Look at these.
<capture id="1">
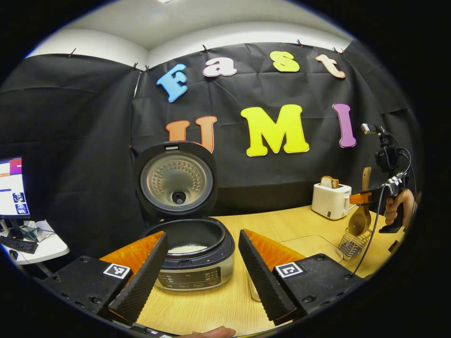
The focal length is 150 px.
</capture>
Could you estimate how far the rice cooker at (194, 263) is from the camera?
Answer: 7.7 inches
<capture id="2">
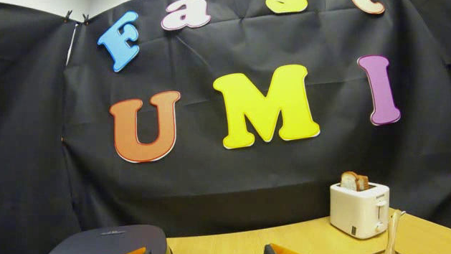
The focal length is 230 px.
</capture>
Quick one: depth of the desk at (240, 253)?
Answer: 22.4 inches
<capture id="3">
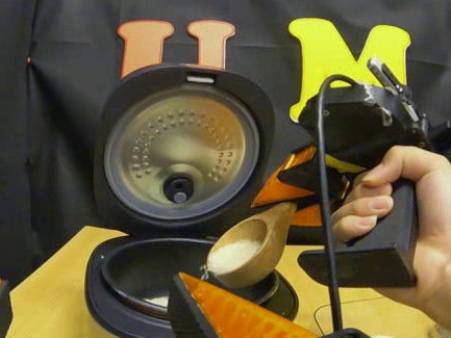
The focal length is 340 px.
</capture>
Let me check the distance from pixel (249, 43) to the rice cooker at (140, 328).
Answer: 30.6 inches
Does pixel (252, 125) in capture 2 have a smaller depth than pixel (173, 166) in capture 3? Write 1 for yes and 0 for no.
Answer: 0
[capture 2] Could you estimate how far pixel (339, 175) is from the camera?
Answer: 27.5 inches
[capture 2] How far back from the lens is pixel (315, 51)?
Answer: 29.4 inches
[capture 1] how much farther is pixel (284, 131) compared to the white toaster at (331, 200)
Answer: 7.4 inches
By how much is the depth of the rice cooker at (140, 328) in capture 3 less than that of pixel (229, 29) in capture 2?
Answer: 23.8 inches
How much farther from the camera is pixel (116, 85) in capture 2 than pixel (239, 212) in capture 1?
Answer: 4.9 inches
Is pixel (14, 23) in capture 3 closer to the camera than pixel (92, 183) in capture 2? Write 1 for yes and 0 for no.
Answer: 1
